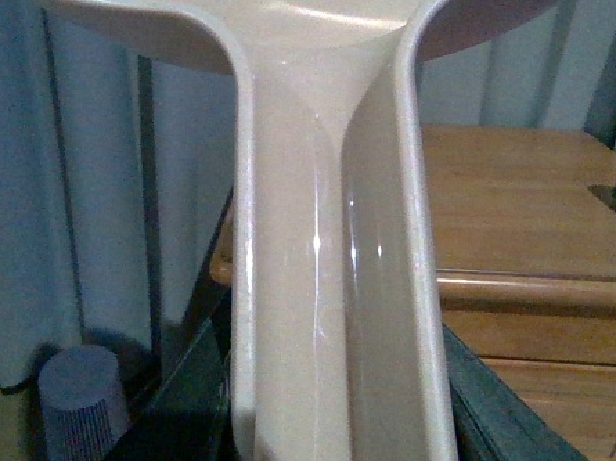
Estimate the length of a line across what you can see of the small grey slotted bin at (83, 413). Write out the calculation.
Physical size ≈ 11.9 cm
Opposite edges: (43, 424), (127, 414)
Size in the image = √((127 − 43)² + (424 − 414)²) = 85 px
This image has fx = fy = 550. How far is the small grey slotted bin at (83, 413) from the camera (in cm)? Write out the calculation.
Depth = focal length × physical size / size in the image = 550 × 11.9 / 85 = 77.0 cm
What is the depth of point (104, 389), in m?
0.800
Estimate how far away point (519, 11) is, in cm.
10.2
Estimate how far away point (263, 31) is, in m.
0.166
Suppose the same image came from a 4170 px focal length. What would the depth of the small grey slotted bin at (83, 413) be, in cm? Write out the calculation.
Depth = focal length × physical size / size in the image = 4170 × 11.9 / 85 = 583.8 cm
